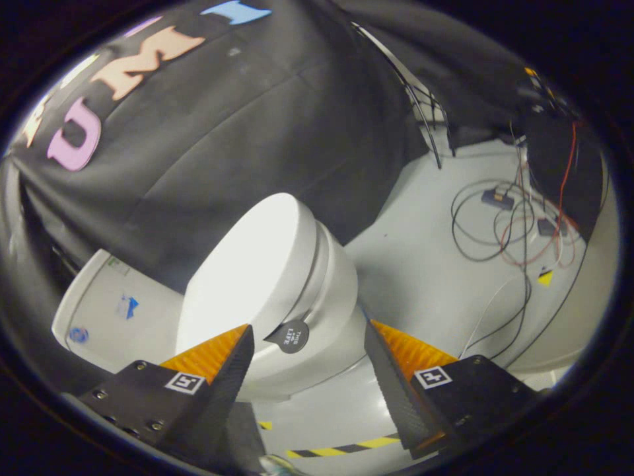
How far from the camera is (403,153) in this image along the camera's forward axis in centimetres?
86.2

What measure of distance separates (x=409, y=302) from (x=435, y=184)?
24.09 inches

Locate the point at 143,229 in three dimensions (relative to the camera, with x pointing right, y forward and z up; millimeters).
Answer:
(-652, 627, 48)

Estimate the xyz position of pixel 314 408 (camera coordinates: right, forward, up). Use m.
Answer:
(-0.002, 0.464, -0.601)

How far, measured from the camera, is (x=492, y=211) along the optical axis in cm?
57.2

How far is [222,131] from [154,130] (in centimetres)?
24.5

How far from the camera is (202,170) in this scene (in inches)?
23.69

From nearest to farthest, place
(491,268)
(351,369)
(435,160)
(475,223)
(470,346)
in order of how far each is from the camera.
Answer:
1. (470,346)
2. (491,268)
3. (351,369)
4. (475,223)
5. (435,160)

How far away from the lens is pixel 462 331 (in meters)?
0.413

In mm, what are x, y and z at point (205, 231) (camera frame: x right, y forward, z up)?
(-407, 717, 30)

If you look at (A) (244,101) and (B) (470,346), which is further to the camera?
(A) (244,101)

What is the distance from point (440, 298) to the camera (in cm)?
53.1

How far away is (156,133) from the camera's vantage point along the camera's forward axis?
47.4 cm

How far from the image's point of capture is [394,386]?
71 millimetres

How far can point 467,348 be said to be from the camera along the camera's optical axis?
36.7 centimetres

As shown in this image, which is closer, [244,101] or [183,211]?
[244,101]

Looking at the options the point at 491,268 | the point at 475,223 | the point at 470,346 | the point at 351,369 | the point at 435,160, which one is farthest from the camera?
the point at 435,160

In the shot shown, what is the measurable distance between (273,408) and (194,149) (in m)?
1.028

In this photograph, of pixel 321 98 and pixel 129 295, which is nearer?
pixel 129 295

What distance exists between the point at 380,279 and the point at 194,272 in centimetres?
73.4

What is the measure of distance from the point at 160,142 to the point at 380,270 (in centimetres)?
91.0

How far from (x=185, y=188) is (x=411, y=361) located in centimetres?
76.5

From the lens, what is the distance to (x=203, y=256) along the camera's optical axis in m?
0.766
